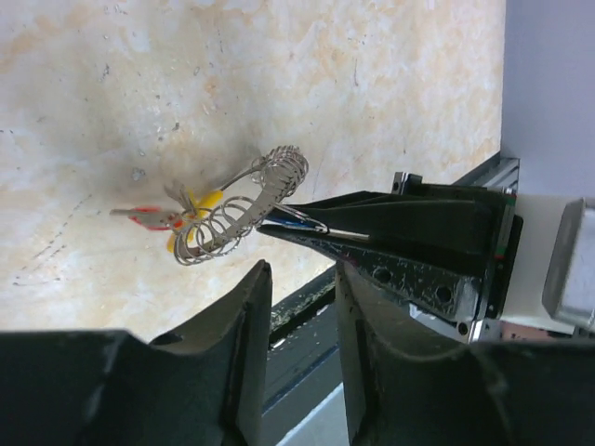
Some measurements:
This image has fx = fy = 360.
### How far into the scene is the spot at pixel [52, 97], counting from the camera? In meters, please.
0.208

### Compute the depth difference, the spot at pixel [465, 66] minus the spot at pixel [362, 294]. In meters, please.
0.383

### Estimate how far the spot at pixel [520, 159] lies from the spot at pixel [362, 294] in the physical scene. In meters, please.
0.715

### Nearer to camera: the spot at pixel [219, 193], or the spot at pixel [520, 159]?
spot at pixel [219, 193]

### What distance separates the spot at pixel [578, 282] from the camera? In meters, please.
0.115

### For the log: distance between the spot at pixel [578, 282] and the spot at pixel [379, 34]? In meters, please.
0.338

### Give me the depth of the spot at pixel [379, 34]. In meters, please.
0.376

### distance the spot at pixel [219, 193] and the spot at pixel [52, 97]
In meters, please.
0.125

